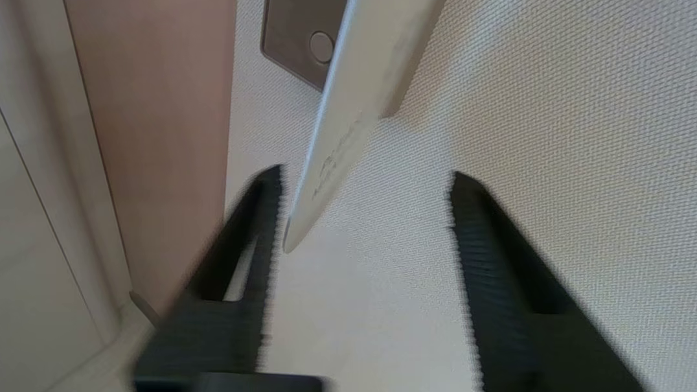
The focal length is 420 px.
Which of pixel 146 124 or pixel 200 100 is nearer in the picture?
pixel 200 100

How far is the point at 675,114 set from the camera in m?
0.115

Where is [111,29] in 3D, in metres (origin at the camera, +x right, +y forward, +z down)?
(-0.226, 0.385, -0.159)

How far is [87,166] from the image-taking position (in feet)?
1.860

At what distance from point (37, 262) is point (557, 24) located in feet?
2.190

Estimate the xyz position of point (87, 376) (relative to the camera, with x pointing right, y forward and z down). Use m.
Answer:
(-0.518, 0.787, 0.358)

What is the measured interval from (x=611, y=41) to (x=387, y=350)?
20.7 cm

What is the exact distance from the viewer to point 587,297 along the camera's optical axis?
15.9 centimetres

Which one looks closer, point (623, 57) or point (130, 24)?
point (623, 57)

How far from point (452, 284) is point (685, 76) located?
120 mm

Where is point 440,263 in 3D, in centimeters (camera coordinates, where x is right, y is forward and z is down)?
(4.3, 19.6, 3.1)

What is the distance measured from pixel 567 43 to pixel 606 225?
6.0cm

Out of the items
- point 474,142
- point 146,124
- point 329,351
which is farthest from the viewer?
point 146,124

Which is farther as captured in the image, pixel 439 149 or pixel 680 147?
pixel 439 149

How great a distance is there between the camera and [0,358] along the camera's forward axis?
60.1 cm

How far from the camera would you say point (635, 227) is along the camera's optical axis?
0.136m

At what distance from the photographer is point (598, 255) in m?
0.148

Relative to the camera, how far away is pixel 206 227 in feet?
1.491

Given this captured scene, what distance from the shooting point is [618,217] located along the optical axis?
0.451 feet

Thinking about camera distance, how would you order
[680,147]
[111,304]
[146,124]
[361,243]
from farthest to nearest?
1. [111,304]
2. [146,124]
3. [361,243]
4. [680,147]

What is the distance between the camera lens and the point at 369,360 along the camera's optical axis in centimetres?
28.4

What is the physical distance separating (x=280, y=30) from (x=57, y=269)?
0.618m

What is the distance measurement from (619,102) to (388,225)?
107mm
